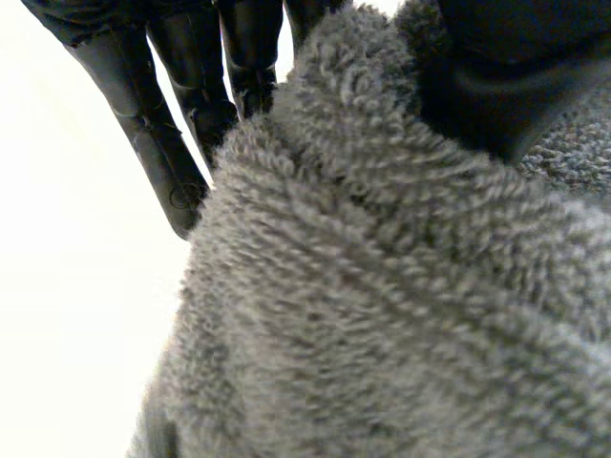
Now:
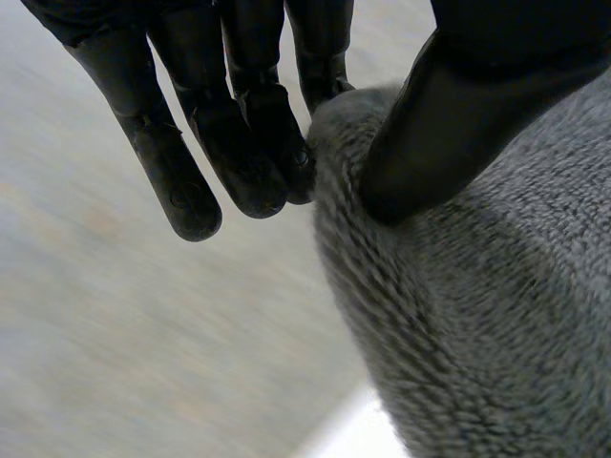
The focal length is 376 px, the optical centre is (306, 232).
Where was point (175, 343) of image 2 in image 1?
out of view
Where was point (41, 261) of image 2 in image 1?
out of view
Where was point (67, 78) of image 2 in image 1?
out of view
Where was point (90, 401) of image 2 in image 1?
out of view
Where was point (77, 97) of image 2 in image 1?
out of view
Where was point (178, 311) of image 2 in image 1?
out of view
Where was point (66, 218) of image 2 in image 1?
out of view
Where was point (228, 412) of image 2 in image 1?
out of view
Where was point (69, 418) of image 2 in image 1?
out of view
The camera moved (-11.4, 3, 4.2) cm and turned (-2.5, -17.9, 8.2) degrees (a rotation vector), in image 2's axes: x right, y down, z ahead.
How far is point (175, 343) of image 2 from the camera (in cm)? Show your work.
Same point in image 1: out of view, so can't triangulate
Depth ≈ 47.5 cm
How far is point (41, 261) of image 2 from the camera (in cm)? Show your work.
Same point in image 1: out of view, so can't triangulate
Depth ≈ 44.7 cm
